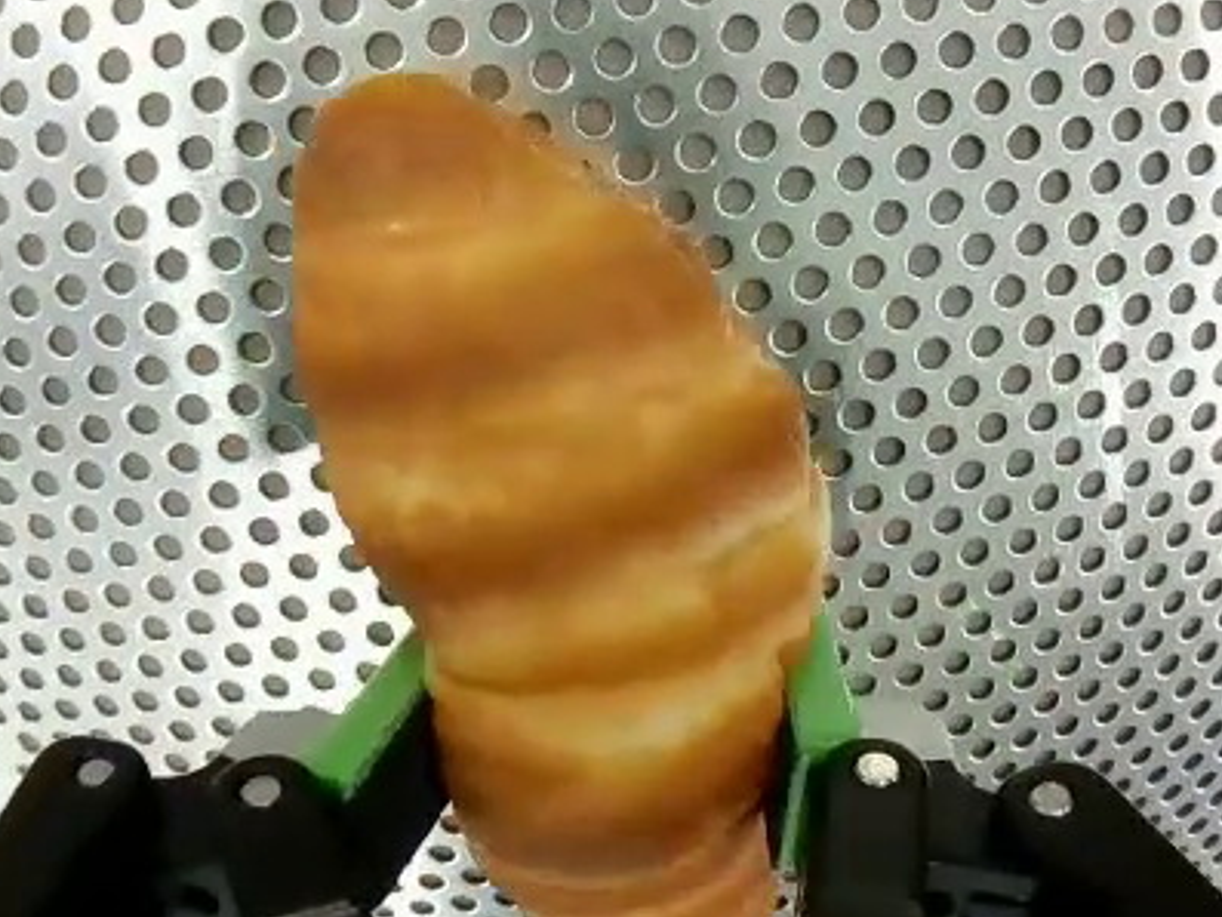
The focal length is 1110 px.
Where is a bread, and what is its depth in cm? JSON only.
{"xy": [567, 463], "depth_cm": 10.6}
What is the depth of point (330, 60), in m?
0.137
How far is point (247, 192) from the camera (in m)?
0.142
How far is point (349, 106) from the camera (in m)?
0.114
